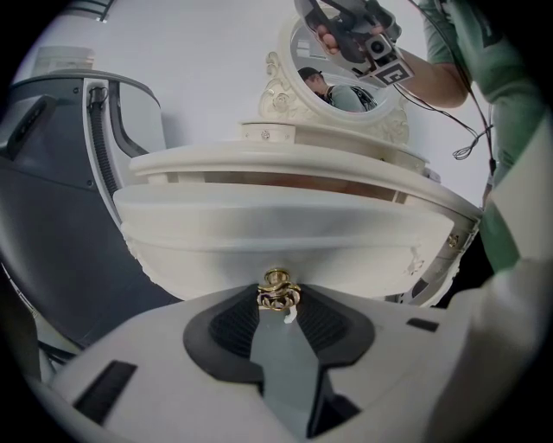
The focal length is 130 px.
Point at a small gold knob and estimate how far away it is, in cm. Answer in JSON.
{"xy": [277, 291], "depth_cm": 8.7}
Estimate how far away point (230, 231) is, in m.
0.084
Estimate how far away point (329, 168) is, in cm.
13.8
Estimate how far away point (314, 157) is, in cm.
13.3
